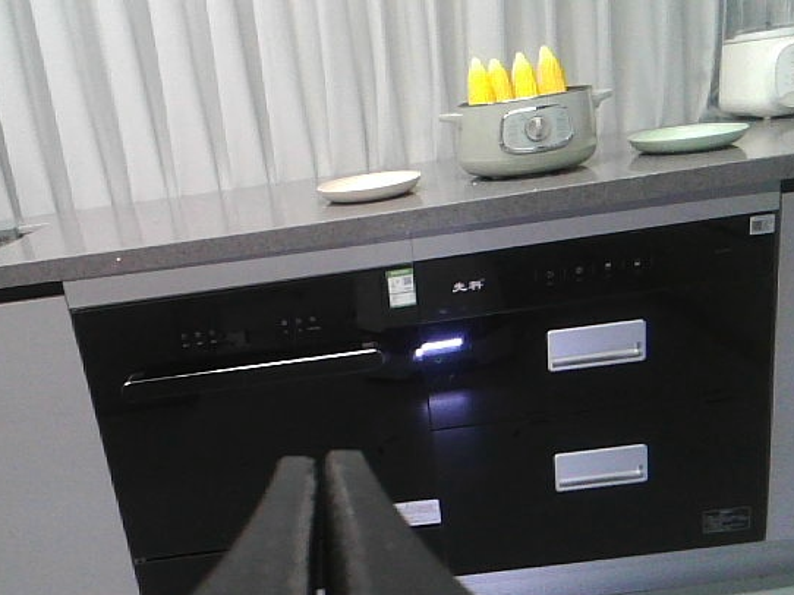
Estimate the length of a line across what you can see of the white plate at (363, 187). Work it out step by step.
Real span ≈ 17.2 cm
Edge pixels: (322, 195), (417, 179)
Span in pixels = √((417 − 322)² + (195 − 179)²) = 96 px
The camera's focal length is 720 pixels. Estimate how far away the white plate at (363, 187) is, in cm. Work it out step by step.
Depth = focal length × real span ÷ span in pixels = 720 × 17.2 ÷ 96 = 129.0 cm
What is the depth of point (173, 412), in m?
1.276
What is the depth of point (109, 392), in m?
1.264
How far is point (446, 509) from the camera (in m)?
1.344
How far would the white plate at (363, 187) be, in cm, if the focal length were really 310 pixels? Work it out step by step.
Depth = focal length × real span ÷ span in pixels = 310 × 17.2 ÷ 96 = 55.5 cm
